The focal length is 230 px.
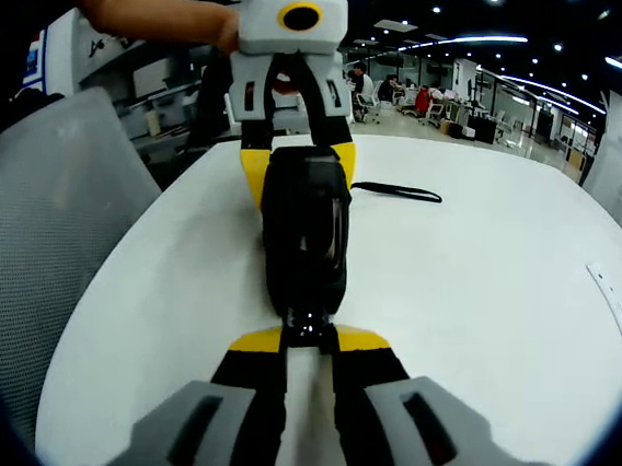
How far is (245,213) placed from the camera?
9.07 inches

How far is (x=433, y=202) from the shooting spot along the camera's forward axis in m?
0.24

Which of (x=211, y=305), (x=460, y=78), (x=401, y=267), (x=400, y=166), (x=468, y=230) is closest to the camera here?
(x=211, y=305)

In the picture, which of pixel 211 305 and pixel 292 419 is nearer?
pixel 292 419

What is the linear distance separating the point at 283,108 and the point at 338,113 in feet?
3.40

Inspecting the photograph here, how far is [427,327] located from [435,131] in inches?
176.20

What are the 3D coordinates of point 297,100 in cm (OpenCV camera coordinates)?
(-6.7, -64.4, 98.8)

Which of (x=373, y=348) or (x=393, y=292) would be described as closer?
(x=373, y=348)

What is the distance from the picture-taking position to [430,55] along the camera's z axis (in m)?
3.87

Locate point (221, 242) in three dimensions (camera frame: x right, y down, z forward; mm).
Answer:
(-79, 8, 194)

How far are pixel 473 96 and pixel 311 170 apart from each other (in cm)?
510.5

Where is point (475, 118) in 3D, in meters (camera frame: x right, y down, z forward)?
(3.065, -2.125, 3.102)

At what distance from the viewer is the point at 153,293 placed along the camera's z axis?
0.14 metres

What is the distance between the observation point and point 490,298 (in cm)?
13.3

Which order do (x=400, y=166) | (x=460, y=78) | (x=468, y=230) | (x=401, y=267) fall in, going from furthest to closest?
(x=460, y=78), (x=400, y=166), (x=468, y=230), (x=401, y=267)

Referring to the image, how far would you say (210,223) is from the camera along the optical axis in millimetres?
218

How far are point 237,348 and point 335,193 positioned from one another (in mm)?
84

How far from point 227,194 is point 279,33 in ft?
0.64

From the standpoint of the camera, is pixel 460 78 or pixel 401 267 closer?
pixel 401 267

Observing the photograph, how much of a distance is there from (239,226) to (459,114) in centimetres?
470.7

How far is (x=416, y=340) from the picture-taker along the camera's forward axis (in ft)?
0.38

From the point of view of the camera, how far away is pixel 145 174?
261mm

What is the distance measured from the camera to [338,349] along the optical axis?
0.285ft
